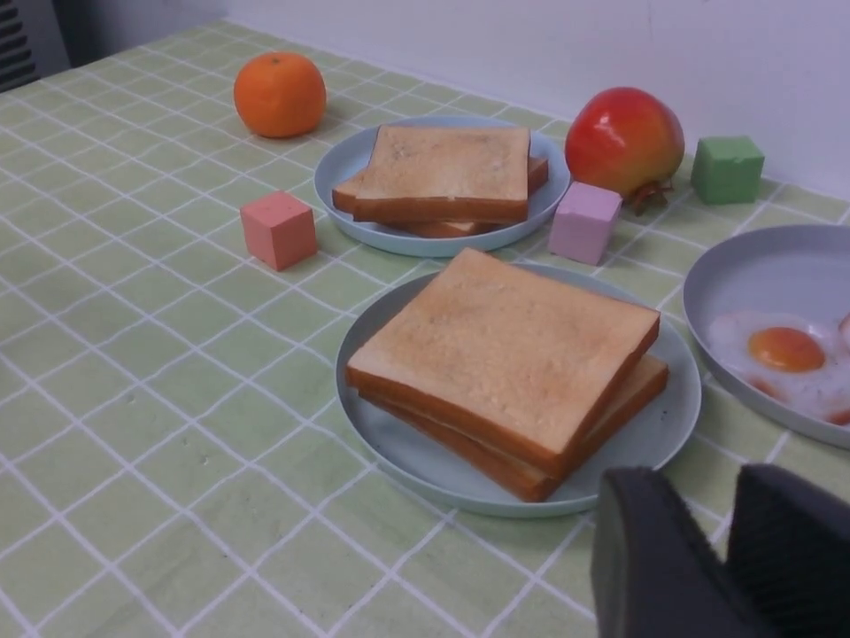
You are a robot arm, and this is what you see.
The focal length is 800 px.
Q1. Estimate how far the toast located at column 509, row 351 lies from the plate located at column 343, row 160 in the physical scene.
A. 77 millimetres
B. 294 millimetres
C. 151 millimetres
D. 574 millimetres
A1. B. 294 millimetres

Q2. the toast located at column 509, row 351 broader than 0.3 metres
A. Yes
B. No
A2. B. No

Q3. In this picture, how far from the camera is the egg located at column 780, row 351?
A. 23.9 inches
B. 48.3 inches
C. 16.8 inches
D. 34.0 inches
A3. C. 16.8 inches

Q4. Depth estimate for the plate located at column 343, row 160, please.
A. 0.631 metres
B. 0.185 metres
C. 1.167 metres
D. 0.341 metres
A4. A. 0.631 metres

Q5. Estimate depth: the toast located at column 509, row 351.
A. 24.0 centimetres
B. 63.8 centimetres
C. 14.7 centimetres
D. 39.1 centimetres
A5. D. 39.1 centimetres

